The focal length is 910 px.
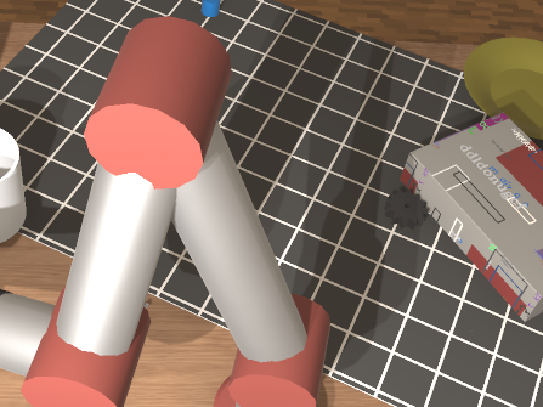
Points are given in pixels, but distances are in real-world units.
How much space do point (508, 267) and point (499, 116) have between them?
7.41 inches

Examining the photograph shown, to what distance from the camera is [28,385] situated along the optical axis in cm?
54.0

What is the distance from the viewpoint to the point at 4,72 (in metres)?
0.952

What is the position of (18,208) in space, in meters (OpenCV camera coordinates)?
(-0.228, 0.005, 0.812)

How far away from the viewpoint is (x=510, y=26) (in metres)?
2.120

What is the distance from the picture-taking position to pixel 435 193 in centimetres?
89.0

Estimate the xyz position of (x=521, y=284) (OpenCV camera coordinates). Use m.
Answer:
(0.226, 0.073, 0.829)

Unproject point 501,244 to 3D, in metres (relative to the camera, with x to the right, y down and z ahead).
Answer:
(0.211, 0.038, 0.843)

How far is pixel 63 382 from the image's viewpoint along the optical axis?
1.728 ft

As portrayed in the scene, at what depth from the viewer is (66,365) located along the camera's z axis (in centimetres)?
52.9

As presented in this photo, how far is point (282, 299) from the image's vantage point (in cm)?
58.7

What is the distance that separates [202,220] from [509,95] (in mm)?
617

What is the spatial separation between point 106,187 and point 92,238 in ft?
0.113

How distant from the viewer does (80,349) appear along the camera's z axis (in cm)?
53.6

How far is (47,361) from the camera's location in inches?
20.99
